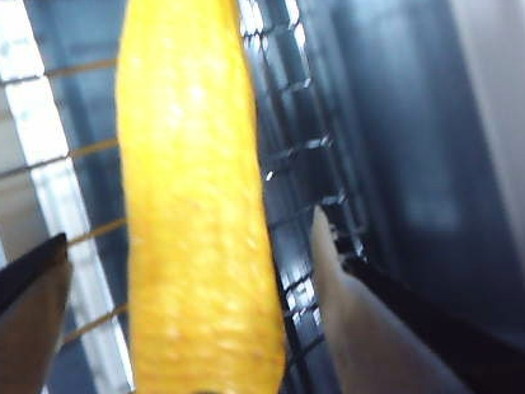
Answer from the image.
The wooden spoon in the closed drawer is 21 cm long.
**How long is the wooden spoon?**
The wooden spoon is 21 cm long.

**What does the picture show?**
A yellow ear of corn over a wire rack, with gripper fingers at the edges of the view.

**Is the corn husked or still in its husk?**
Husked, kernels exposed

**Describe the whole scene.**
A bright yellow ear of corn runs down the middle of the view, above a metal wire rack. Two gripper fingers reach in from the lower left and right. The surroundings are dark and shiny, and the image is somewhat blurry.

